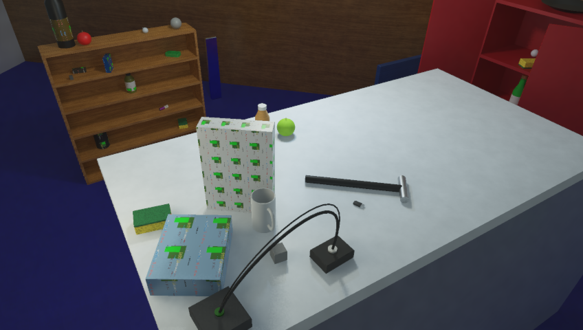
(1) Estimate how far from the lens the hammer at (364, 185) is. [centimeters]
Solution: 131.2 cm
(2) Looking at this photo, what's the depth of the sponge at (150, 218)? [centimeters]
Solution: 114.3 cm
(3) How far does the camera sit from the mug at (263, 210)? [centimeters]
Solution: 110.6 cm
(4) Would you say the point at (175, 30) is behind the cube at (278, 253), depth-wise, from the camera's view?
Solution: yes
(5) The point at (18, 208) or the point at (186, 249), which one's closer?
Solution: the point at (186, 249)
